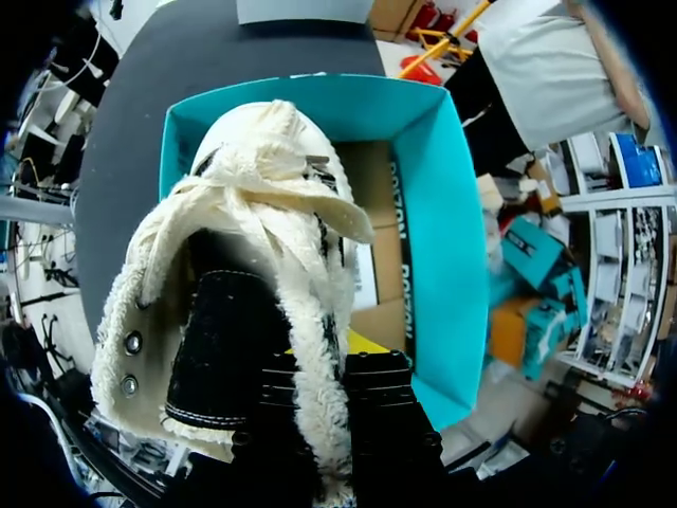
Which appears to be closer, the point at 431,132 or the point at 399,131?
the point at 431,132

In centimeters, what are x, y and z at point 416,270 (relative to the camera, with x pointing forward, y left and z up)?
(29.3, -10.8, -2.8)

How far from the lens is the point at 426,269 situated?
274 millimetres

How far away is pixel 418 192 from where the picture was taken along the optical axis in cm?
26.8

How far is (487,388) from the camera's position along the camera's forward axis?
1.307m

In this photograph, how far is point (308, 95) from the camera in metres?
0.179

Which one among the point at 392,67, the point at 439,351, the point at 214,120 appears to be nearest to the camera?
the point at 214,120

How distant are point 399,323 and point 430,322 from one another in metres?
0.065

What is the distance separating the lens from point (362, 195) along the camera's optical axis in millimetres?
319

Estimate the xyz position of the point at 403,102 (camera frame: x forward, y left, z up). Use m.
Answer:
(0.205, -0.075, 0.168)

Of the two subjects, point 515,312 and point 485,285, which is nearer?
point 485,285

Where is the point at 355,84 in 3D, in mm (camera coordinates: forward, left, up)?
(170, -17, 158)

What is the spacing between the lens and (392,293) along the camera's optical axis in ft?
1.081

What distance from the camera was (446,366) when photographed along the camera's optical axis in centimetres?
24.4

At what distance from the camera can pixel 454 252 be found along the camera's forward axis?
0.226 metres

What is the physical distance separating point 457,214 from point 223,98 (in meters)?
0.260

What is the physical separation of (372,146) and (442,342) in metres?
0.301

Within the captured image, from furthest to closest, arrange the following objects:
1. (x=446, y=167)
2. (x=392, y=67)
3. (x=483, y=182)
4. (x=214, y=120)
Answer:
1. (x=392, y=67)
2. (x=483, y=182)
3. (x=446, y=167)
4. (x=214, y=120)

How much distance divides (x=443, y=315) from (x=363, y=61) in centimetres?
46.3

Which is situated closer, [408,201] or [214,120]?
[214,120]

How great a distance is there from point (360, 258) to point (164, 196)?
25.7cm

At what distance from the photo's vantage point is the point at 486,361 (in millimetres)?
1166

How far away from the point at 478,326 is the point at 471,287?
4.5 cm
